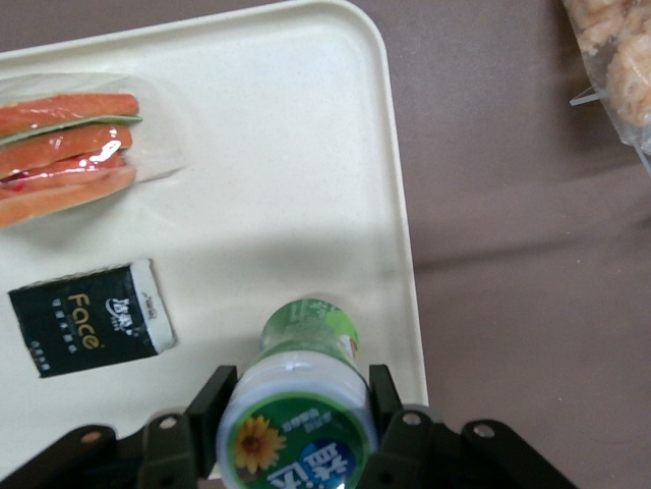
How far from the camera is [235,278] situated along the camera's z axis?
23.6 cm

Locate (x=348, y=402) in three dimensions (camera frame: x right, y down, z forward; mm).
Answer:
(6, 50, 123)

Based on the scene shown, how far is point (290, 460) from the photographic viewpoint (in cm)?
12.6

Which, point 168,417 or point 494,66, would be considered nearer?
point 168,417

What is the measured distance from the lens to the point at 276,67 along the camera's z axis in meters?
0.214

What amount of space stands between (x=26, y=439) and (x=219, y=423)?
22.8 cm

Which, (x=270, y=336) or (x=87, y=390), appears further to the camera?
(x=87, y=390)

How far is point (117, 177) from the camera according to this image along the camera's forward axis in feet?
0.695

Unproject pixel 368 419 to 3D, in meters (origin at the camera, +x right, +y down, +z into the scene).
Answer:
(0.012, 0.055, 0.124)

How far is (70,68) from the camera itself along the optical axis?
0.215 m

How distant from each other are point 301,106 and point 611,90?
148 mm

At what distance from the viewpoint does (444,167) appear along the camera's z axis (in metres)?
0.223

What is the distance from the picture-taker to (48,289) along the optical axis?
0.213 meters

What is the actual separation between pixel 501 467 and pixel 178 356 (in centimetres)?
20.9

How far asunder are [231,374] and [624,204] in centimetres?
22.9

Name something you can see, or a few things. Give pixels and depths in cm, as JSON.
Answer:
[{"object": "small cylindrical green gum bottle", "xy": [302, 383], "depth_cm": 12.3}]

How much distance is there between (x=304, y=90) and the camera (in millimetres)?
216

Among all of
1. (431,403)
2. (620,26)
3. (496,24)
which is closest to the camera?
(620,26)
